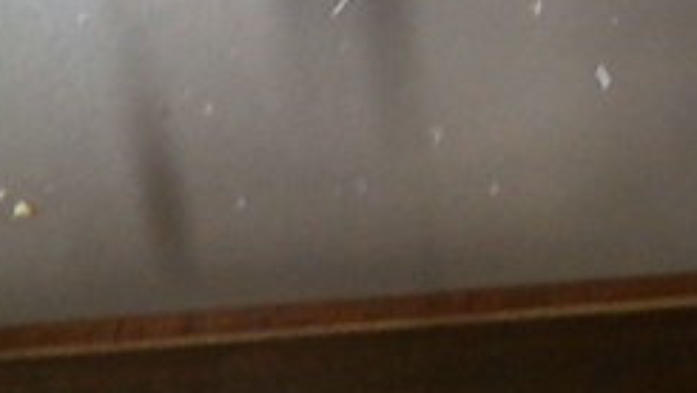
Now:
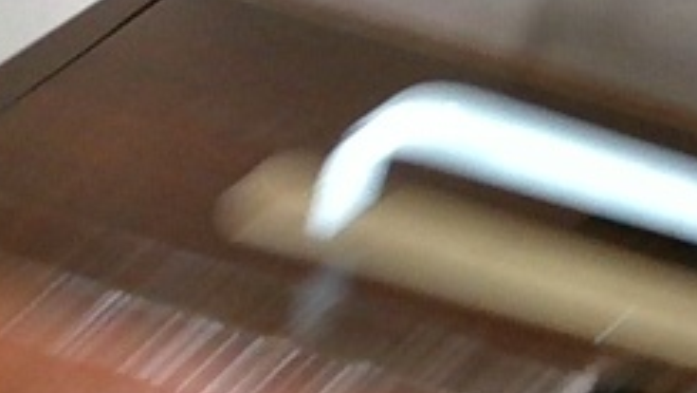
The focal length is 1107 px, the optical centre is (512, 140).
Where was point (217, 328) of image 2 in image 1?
out of view
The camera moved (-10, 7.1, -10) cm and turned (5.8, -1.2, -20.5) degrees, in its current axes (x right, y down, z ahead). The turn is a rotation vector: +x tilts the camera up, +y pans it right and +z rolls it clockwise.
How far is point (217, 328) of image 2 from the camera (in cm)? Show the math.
In image 1: out of view, so can't triangulate
Depth ≈ 20.0 cm
